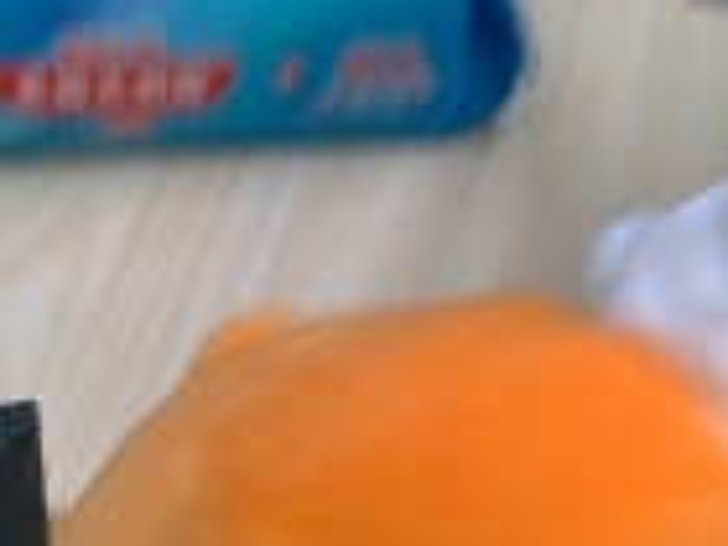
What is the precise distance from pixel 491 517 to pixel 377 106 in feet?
0.722

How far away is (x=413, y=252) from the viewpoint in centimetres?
28.4

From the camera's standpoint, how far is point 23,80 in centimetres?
28.4

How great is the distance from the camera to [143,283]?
0.270 m

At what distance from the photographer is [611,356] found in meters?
0.112

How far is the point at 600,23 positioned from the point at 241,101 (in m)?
0.137

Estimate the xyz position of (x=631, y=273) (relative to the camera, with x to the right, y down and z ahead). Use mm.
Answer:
(30, 0, 127)

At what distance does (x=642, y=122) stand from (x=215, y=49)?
126mm

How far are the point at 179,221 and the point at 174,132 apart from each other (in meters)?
0.026

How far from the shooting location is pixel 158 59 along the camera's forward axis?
286 mm

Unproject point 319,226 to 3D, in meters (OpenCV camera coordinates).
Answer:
(-0.011, -0.011, 0.289)

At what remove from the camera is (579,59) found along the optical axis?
1.171 feet

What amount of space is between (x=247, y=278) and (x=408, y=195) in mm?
53

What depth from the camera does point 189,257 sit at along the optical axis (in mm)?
278

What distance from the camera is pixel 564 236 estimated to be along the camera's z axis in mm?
292

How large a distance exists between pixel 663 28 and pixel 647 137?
0.064m

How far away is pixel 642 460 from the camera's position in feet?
0.325

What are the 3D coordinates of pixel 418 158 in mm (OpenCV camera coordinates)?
(15, -31, 314)
